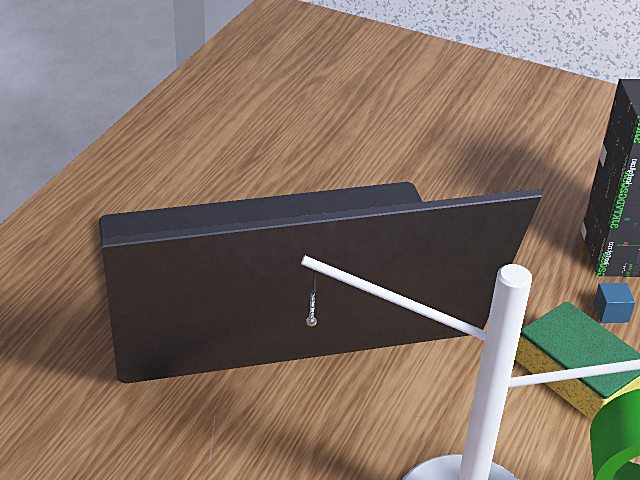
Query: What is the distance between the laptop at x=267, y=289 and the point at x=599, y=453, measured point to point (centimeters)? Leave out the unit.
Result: 29.2
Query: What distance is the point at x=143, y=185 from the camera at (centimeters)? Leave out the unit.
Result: 119.2
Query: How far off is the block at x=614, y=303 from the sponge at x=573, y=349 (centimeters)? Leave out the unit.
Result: 9.4
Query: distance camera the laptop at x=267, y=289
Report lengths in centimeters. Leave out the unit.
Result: 88.7
